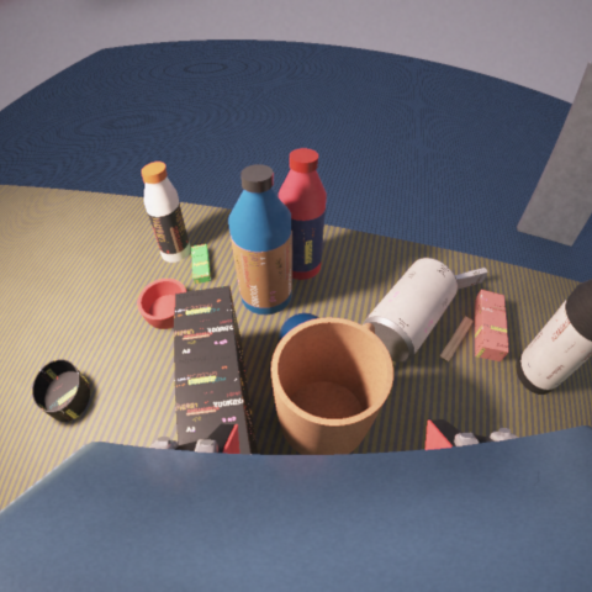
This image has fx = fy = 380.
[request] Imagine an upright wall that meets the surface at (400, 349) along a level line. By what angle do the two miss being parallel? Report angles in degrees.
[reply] 0
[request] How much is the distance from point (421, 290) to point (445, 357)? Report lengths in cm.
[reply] 8.9
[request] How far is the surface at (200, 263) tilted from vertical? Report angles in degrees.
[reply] 89
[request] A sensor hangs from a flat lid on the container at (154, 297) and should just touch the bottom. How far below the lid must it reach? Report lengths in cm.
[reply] 2.4
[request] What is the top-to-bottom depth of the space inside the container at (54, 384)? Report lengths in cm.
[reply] 2.7
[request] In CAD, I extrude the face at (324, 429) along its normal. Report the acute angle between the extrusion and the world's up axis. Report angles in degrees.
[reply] 89
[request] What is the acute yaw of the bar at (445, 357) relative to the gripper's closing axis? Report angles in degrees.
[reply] 50
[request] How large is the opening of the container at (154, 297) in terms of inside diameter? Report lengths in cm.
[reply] 5.4
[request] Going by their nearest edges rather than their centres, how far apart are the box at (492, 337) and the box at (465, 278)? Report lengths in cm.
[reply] 2.5
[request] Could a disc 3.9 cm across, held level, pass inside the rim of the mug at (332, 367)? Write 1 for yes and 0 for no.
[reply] 1
